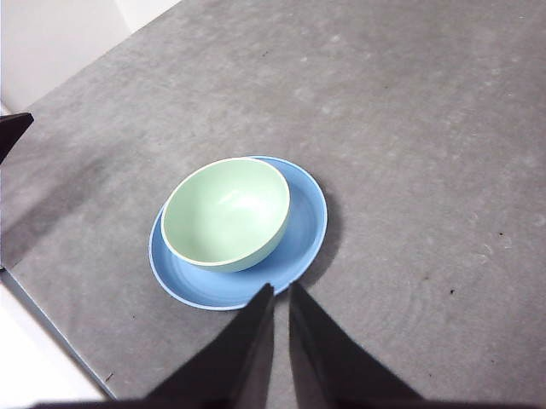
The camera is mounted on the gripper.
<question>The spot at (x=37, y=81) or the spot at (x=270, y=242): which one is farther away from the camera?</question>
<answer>the spot at (x=37, y=81)</answer>
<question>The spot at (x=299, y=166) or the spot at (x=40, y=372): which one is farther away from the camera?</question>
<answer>the spot at (x=299, y=166)</answer>
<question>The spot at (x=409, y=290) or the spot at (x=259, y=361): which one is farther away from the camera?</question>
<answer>the spot at (x=409, y=290)</answer>
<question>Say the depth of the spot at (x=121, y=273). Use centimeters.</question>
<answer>44.3 cm</answer>
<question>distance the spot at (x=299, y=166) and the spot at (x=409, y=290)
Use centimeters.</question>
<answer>20.5 cm</answer>
